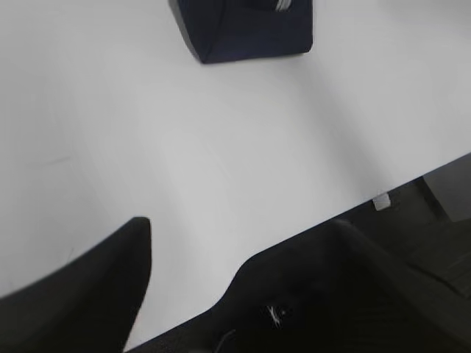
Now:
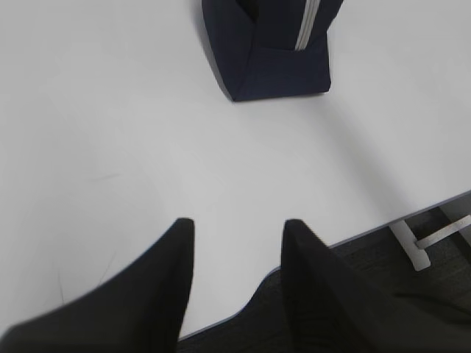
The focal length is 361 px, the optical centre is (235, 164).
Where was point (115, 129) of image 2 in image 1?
[67, 99]
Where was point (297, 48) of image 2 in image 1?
[279, 7]
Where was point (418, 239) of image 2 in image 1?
hidden
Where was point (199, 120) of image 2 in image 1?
[165, 87]
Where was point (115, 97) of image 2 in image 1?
[63, 57]
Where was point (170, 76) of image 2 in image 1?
[128, 29]
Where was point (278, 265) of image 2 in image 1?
[254, 252]
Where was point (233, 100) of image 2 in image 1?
[203, 62]
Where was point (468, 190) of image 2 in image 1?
[445, 164]
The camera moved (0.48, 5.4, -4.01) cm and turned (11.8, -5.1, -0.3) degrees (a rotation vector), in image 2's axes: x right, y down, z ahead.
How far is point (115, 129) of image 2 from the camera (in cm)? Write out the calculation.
Match in image 1: (67, 99)
Lens distortion: small
Without the rotation = (67, 99) rotated by (-11.8, 5.1, 0.3) degrees = (107, 174)
Shift in y = 174 − 129 = 45 px
Pixels from centre = 174 − 164 = 10 px
Depth = (focal length × move down − pixels from centre × move ahead) ÷ shift = (361 × 5.4 − 10 × (-4.01)) ÷ 45 = (1949.4 − (-40.1)) ÷ 45 = 1989.5 ÷ 45 = 44.2 cm
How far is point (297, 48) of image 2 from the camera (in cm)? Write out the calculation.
Match in image 1: (279, 7)
Lens distortion: small
Without the rotation = (279, 7) rotated by (-11.8, 5.1, 0.3) degrees = (309, 88)
Shift in y = 88 − 48 = 40 px
Pixels from centre = 88 − 164 = -76 px
Depth = (focal length × move down − pixels from centre × move ahead) ÷ shift = (361 × 5.4 − (-76) × (-4.01)) ÷ 40 = (1949.4 − 304.76) ÷ 40 = 1644.64 ÷ 40 = 41.1 cm
